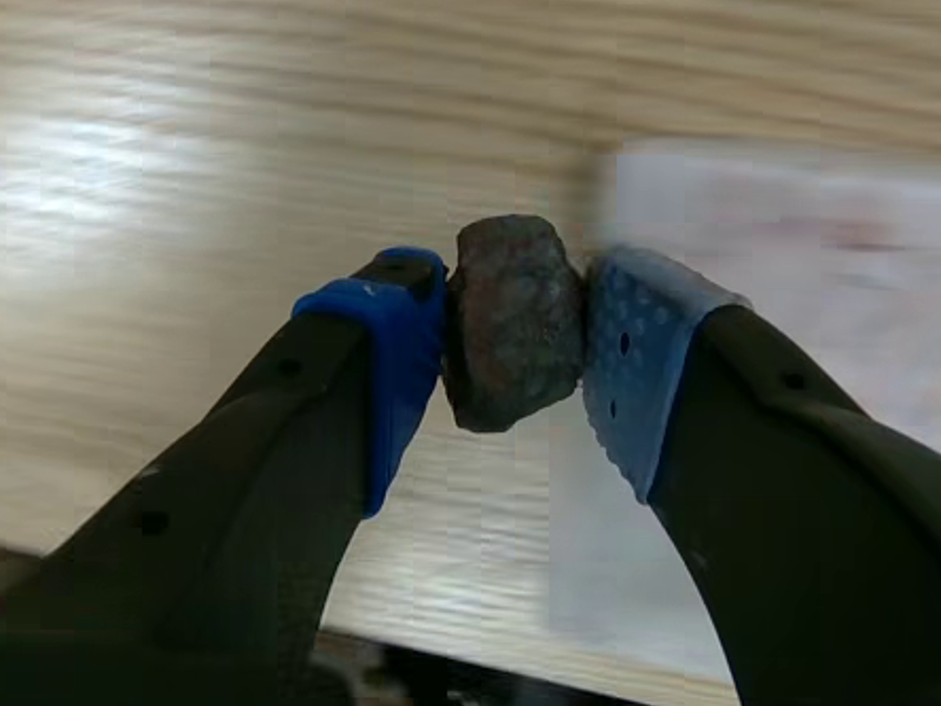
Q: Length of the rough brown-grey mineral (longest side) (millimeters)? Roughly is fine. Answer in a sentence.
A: Based on the photo, the length of the rough brown-grey mineral is estimated at 33 mm.
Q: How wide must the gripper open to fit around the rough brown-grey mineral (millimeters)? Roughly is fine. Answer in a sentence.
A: The real-world width of the rough brown-grey mineral is close to 21 mm.
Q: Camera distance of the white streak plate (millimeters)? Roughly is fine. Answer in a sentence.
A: From where the picture was taken, the white streak plate is about 107 mm away.
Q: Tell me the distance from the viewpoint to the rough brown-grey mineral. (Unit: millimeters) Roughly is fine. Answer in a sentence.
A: Along the camera's viewing axis, the rough brown-grey mineral is 126 mm out.
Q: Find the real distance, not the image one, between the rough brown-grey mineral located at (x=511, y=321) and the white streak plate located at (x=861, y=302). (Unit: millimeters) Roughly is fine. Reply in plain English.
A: Straight-line distance, the rough brown-grey mineral to the white streak plate: 47 mm.
